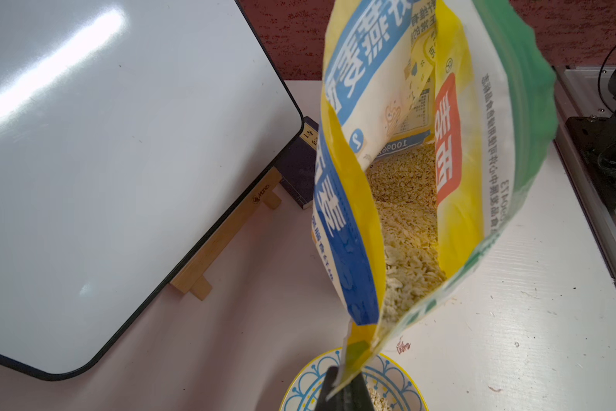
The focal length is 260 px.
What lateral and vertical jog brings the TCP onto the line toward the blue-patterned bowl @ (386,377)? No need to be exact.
Jog 4 centimetres to the right and 12 centimetres down.
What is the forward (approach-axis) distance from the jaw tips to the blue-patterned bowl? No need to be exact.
Roughly 9 centimetres ahead of the tips.
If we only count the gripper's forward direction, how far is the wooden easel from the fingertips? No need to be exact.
Something like 17 centimetres.
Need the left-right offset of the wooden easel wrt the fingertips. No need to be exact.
I'd say 17 centimetres to the left.
